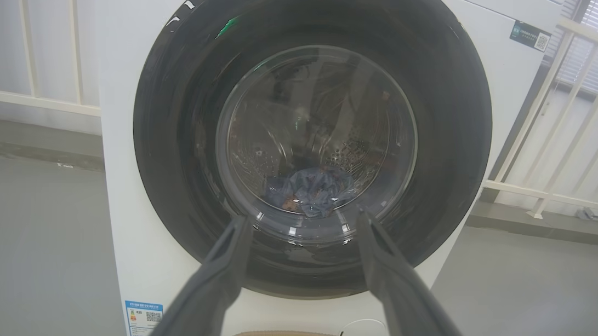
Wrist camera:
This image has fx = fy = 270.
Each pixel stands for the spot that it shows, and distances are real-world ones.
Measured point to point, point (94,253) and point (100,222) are 15.4 centimeters apart.
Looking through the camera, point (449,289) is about 86.9 centimeters away.
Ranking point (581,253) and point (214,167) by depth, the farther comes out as point (581,253).
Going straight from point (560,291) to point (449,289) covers 57.6 centimeters.
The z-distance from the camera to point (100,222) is 86.2 centimeters.
